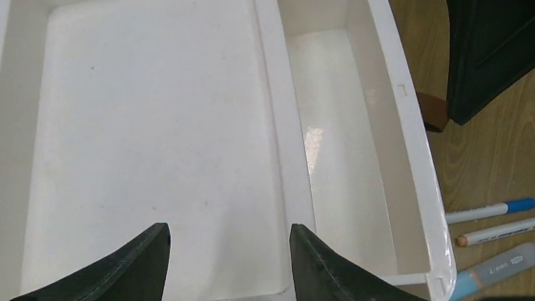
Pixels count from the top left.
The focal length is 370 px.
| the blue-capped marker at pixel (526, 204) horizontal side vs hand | right |
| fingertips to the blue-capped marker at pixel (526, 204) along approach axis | 164 millimetres |
